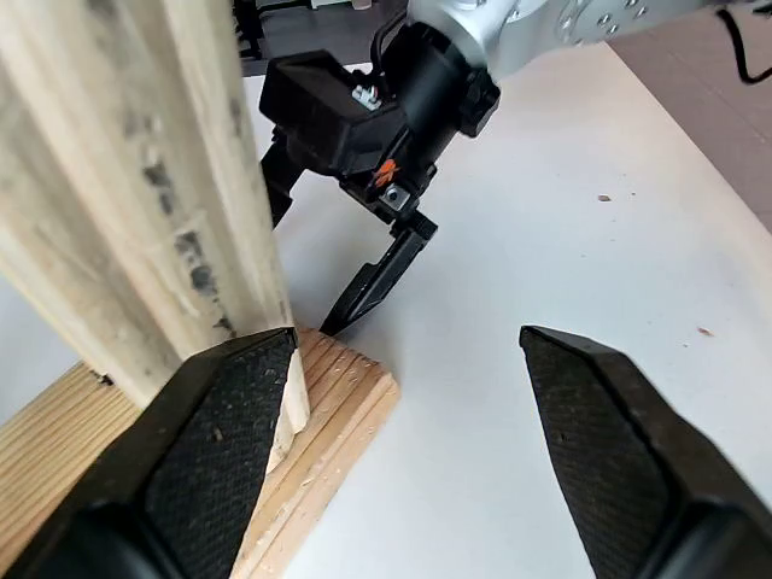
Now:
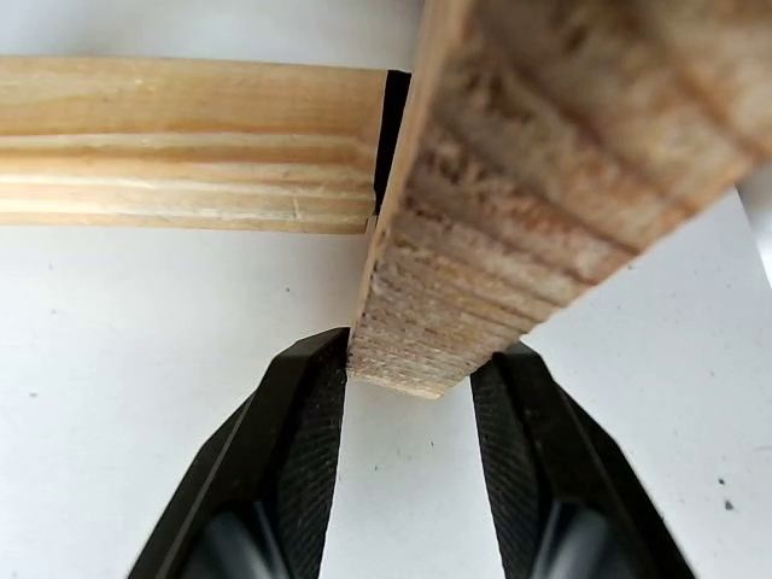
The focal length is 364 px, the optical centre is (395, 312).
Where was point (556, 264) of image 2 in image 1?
moved
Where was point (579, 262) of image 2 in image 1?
moved
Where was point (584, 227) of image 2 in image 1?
moved
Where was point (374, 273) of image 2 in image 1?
moved
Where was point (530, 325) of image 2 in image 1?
moved
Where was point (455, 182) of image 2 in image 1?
moved
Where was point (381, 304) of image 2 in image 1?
moved
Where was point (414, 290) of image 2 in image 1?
moved
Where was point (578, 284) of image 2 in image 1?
moved
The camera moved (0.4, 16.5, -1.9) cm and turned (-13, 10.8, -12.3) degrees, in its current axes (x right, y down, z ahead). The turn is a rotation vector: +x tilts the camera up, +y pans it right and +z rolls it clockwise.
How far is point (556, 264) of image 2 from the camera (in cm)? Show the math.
In image 1: it moved, so can't triangulate
Estimated depth ≈ 5.1 cm
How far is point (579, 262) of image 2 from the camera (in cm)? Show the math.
In image 1: it moved, so can't triangulate
Estimated depth ≈ 5.0 cm
